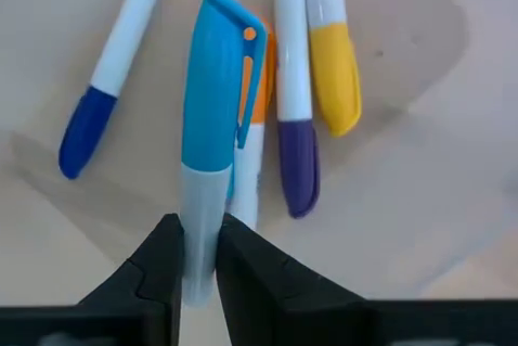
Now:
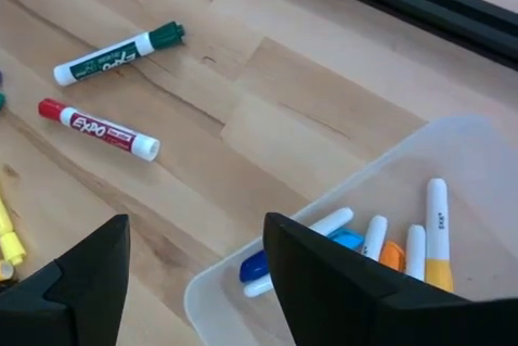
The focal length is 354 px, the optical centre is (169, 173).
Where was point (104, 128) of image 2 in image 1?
out of view
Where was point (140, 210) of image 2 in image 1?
out of view
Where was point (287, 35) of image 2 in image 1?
out of view
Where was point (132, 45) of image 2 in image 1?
out of view
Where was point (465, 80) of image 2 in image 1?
out of view
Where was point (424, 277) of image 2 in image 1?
[309, 66]
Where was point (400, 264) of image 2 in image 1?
[270, 54]
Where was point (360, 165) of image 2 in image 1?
out of view
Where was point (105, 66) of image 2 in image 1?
out of view
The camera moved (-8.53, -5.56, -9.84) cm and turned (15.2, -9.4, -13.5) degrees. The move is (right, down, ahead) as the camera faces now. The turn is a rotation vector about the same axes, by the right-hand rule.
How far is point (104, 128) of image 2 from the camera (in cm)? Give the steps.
Match in image 1: out of view, so can't triangulate
Depth by eye ≈ 29.2 cm
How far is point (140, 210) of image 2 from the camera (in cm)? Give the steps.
Match in image 1: out of view, so can't triangulate
Depth by eye ≈ 29.3 cm
